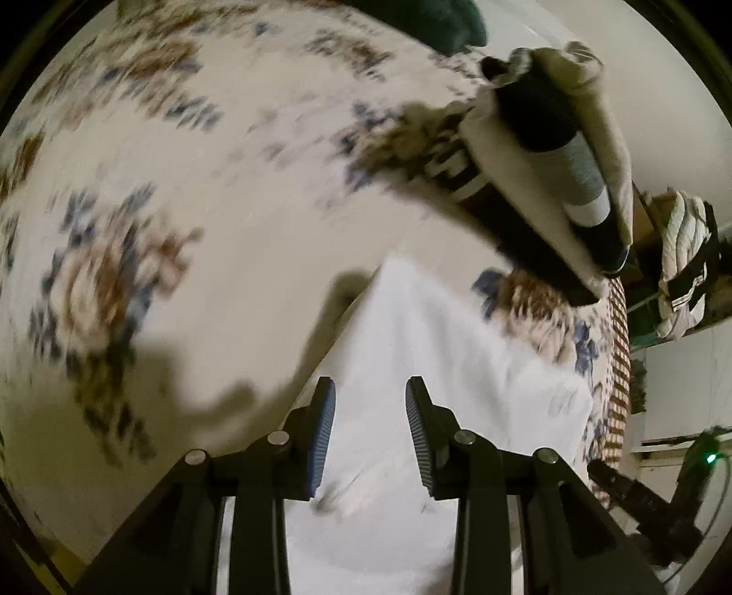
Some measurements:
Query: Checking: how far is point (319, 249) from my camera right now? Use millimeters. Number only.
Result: 243
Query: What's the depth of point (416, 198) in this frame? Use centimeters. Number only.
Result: 30
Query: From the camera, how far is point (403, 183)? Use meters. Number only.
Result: 0.30
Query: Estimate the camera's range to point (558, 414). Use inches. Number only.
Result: 10
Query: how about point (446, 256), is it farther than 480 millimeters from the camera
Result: nope
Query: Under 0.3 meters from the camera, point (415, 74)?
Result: nope
